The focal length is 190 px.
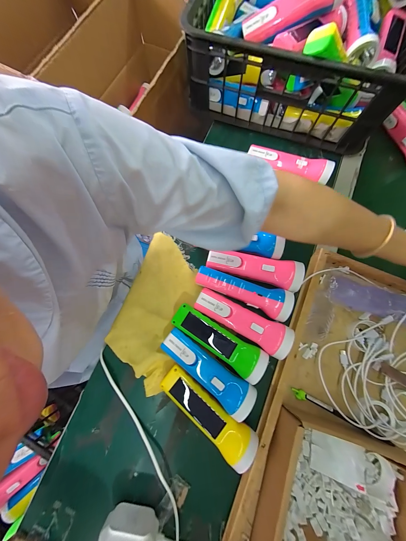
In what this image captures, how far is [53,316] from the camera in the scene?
0.496 feet

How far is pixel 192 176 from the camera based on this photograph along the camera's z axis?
0.165 m

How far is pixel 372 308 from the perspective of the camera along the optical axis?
313mm

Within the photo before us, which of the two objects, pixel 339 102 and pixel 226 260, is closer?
pixel 226 260

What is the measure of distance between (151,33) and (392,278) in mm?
814

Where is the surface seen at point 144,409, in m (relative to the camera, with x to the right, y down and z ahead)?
(-0.097, 0.232, 0.309)

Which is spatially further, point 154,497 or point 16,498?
point 16,498

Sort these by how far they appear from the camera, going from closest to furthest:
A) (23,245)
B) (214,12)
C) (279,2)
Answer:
(23,245) → (279,2) → (214,12)

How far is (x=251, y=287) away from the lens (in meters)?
0.309

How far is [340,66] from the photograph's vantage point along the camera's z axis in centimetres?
27.8

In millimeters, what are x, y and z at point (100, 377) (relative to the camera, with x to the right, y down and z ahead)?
(-176, 184, 320)

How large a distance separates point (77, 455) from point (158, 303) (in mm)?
270

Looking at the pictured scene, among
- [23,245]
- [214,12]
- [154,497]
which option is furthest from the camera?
[214,12]

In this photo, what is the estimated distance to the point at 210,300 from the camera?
12.29 inches

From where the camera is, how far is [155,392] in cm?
31.3

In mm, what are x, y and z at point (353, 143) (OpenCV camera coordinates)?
(312, -264, 386)

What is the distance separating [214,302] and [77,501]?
0.373m

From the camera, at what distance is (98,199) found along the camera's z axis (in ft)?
0.453

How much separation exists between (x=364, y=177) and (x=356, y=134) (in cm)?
16.0

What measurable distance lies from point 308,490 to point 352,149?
2.013 ft

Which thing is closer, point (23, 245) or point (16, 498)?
point (23, 245)

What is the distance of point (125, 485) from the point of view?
0.952 feet

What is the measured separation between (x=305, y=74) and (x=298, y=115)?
0.248ft
